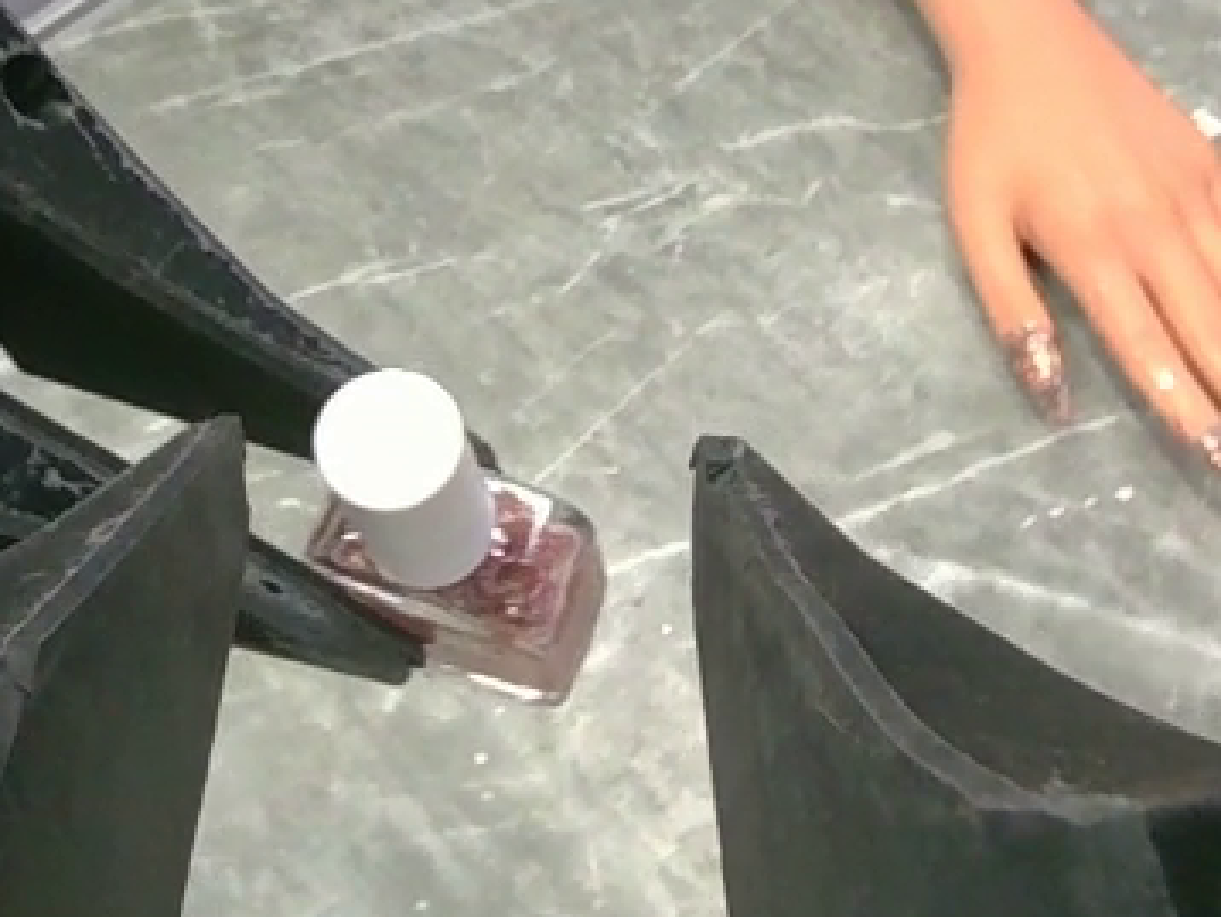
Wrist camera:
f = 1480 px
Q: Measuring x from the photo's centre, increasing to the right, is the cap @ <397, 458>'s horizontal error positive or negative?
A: Negative.
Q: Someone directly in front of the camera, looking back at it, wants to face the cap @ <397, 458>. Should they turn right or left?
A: Right.
